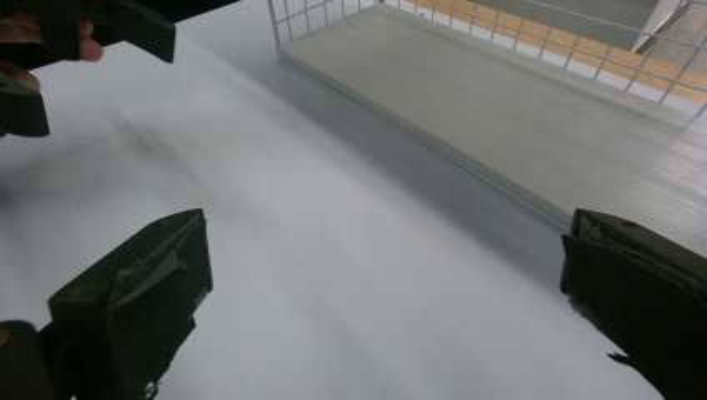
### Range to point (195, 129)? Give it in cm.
approx. 31.3cm

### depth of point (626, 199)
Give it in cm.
approx. 22.5cm

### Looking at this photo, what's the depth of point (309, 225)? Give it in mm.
approx. 242mm

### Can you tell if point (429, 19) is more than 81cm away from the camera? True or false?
false

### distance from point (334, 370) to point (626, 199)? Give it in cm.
approx. 20.4cm

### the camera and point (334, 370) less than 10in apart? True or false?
true

